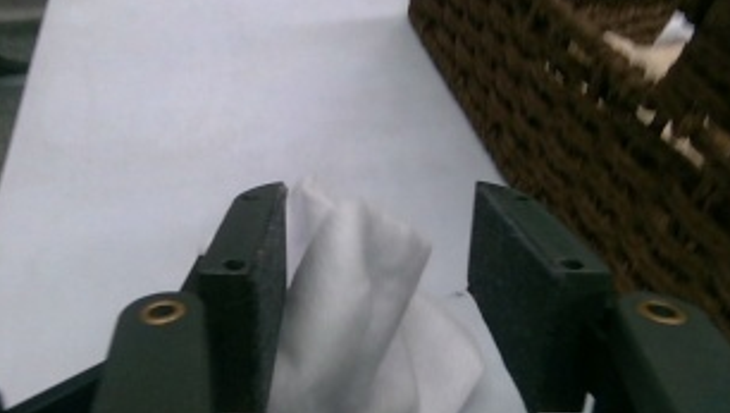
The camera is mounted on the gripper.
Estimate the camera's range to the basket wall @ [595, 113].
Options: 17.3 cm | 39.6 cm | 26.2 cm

17.3 cm

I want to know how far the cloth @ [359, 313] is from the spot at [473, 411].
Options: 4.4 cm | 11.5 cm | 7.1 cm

7.1 cm

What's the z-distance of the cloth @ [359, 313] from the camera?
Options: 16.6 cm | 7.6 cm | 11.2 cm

11.2 cm

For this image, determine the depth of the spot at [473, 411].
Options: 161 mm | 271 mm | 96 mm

161 mm

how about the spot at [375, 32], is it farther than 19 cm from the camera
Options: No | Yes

Yes

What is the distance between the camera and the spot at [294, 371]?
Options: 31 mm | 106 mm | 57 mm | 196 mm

106 mm

